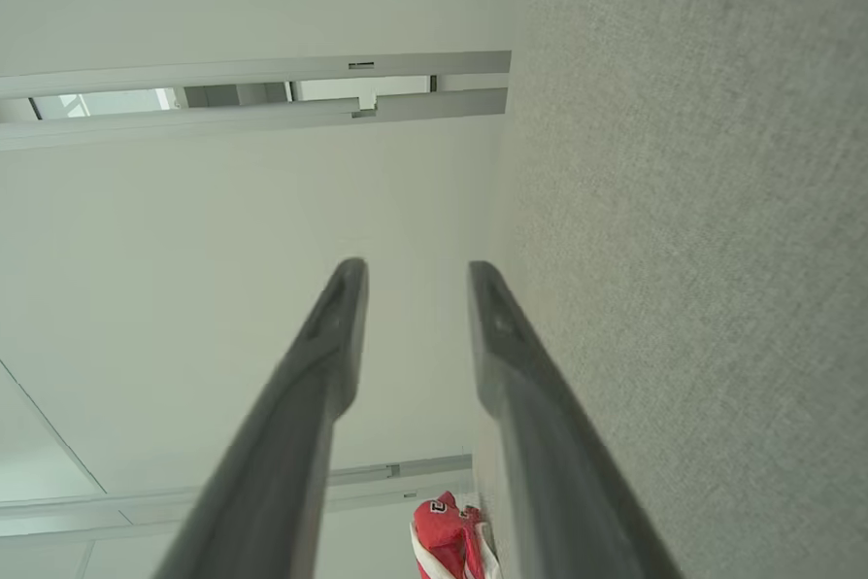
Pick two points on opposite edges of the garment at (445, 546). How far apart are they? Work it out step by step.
Actual span ≈ 8.6 cm
Opposite edges: (416, 555), (483, 535)
Span in the image = sqrt((483 - 416)^2 + (555 - 535)^2) = 70 px
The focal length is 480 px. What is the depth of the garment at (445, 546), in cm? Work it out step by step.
Distance = focal length * actual span / span in the image = 480 * 8.6 / 70 = 59.0 cm
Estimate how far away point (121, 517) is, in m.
1.282
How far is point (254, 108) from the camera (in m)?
0.709
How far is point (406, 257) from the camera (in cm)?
88.3
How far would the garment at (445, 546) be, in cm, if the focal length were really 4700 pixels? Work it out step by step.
Distance = focal length * actual span / span in the image = 4700 * 8.6 / 70 = 577.4 cm
